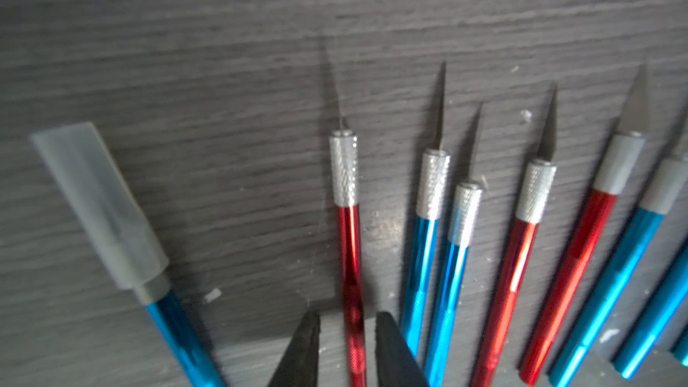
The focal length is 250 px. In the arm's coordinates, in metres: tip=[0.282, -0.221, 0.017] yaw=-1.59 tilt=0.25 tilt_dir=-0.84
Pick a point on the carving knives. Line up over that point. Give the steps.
Carving knives: at (519, 267)
Where the gripper would land: (343, 329)
Gap right in the image ≈ 0.067 m
Gap up in the image ≈ 0.020 m
Image right, in the arm's axes = (cos(yaw), sin(yaw)) = (cos(-1.59), sin(-1.59)) = (-0.019, -1.000)
Image up, in the arm's axes = (-sin(yaw), cos(yaw)) = (1.000, -0.019)
Move = gap right × image right + gap up × image up = 0.067 × (-0.019, -1.000) + 0.020 × (1.000, -0.019) = (0.019, -0.067) m
New position = tip + move = (0.282, -0.221) + (0.019, -0.067) = (0.301, -0.288) m
Distance to move = √(0.019² + (-0.067)²) = 0.070 m
Lined up to begin with (within 0.02 m)? 0.070 ≥ 0.02, so no
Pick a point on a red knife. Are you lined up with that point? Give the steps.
Red knife: at (352, 282)
Where the gripper would land: (343, 329)
Gap right in the image ≈ 0.003 m
Gap up in the image ≈ 0.022 m
Image right, in the arm's axes = (cos(yaw), sin(yaw)) = (cos(-1.59), sin(-1.59)) = (-0.019, -1.000)
Image up, in the arm's axes = (-sin(yaw), cos(yaw)) = (1.000, -0.019)
Move = gap right × image right + gap up × image up = 0.003 × (-0.019, -1.000) + 0.022 × (1.000, -0.019) = (0.022, -0.003) m
New position = tip + move = (0.282, -0.221) + (0.022, -0.003) = (0.304, -0.224) m
Distance to move = √(0.022² + (-0.003)²) = 0.022 m
Lined up (within 0.02 m)? 0.022 ≥ 0.02, so no
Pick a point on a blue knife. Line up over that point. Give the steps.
Blue knife: at (187, 344)
Where the gripper would land: (343, 329)
Gap right in the image ≈ -0.052 m
Gap up in the image ≈ 0.006 m (measured parallel to the ground, though from here the point appears below the landing spot)
Image right, in the arm's axes = (cos(yaw), sin(yaw)) = (cos(-1.59), sin(-1.59)) = (-0.019, -1.000)
Image up, in the arm's axes = (-sin(yaw), cos(yaw)) = (1.000, -0.019)
Move = gap right × image right + gap up × image up = -0.052 × (-0.019, -1.000) + 0.006 × (1.000, -0.019) = (0.007, 0.052) m
New position = tip + move = (0.282, -0.221) + (0.007, 0.052) = (0.289, -0.169) m
Distance to move = √(0.007² + 0.052²) = 0.052 m
Lined up to begin with (within 0.02 m)? 0.052 ≥ 0.02, so no
